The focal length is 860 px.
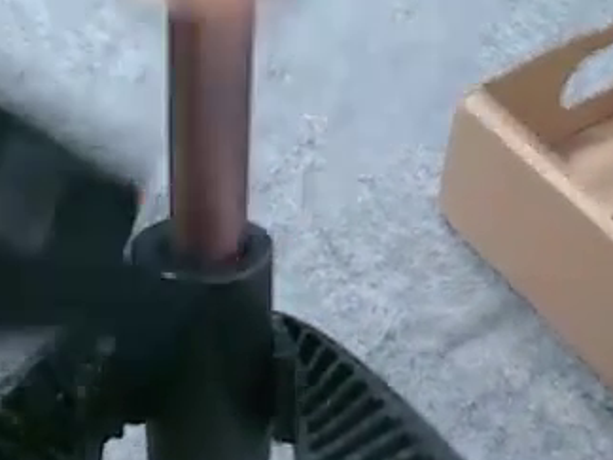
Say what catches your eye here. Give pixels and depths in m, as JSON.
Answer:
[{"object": "sleeve", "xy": [207, 423], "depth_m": 0.125}]

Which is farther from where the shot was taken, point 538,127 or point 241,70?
point 538,127

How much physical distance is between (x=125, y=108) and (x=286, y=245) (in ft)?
0.397

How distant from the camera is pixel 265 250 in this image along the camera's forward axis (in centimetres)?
12.1

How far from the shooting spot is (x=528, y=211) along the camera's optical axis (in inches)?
12.83

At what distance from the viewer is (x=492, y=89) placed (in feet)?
1.137

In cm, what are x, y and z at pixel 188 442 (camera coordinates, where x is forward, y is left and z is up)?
(12.7, 1.7, -3.1)

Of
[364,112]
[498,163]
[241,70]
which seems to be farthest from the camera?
[364,112]

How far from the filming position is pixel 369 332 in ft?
1.117

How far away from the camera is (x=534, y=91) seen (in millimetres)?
364

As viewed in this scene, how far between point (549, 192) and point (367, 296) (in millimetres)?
82

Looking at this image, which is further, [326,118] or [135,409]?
[326,118]

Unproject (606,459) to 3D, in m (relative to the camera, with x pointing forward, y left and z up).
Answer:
(0.305, -0.102, -0.078)

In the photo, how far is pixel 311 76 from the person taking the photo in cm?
43.3

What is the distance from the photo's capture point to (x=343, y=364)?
0.118m

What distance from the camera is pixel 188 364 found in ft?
0.394

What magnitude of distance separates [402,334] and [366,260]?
0.038 m

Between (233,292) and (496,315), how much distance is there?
23.8 cm
